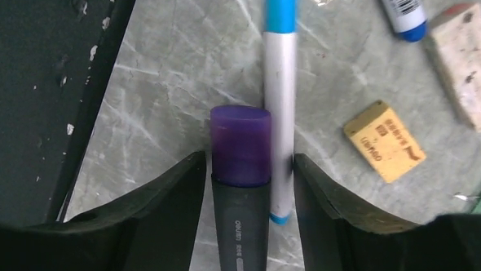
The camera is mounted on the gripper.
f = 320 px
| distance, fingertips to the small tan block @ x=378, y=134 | 5.9 cm |
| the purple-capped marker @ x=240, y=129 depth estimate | 12.8 cm |
